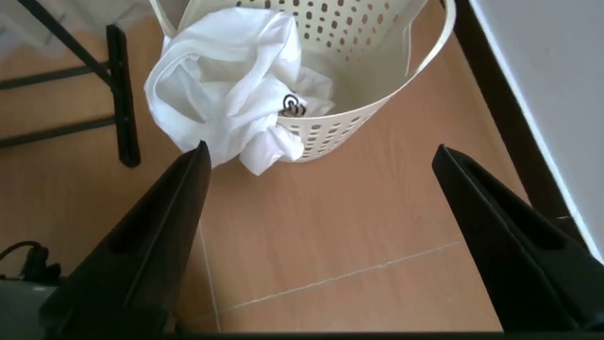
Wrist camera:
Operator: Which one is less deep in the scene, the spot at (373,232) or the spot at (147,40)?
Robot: For the spot at (373,232) versus the spot at (147,40), closer to the camera is the spot at (373,232).
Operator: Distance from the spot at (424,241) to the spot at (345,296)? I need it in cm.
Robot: The estimated distance from the spot at (424,241) to the spot at (345,296) is 22.7 cm.
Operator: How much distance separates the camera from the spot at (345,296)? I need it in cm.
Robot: The spot at (345,296) sits 67.7 cm from the camera.
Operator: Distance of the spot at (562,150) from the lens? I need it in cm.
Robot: The scene depth at the spot at (562,150) is 69.7 cm.
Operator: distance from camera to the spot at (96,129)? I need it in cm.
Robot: The distance from the camera to the spot at (96,129) comes out to 75.7 cm.
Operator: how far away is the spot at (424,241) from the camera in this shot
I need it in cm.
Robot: The spot at (424,241) appears at a camera distance of 72.3 cm.
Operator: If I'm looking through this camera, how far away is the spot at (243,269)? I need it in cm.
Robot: The spot at (243,269) has a depth from the camera of 68.3 cm.
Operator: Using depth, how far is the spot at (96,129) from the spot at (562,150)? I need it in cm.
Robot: The distance from the spot at (96,129) to the spot at (562,150) is 112.1 cm.
